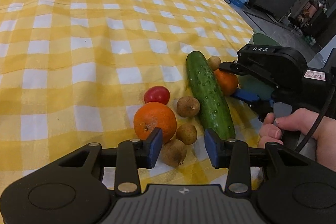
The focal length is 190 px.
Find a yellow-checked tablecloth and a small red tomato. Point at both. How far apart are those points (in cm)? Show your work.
Yellow-checked tablecloth: pixel (81, 40), depth ~ 22.7 cm
Small red tomato: pixel (156, 95), depth ~ 21.3 cm
Gap across the image ~ 13.2 cm
Depth gap = 22.7 - 21.3 = 1.4 cm
Total distance = sqrt(gap across the image**2 + depth gap**2) = sqrt(13.2**2 + 1.4**2) = 13.3 cm
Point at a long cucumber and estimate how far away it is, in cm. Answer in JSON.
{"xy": [209, 93], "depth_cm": 23.7}
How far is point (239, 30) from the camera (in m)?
0.52
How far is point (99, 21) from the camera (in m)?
0.27
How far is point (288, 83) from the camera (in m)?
0.18
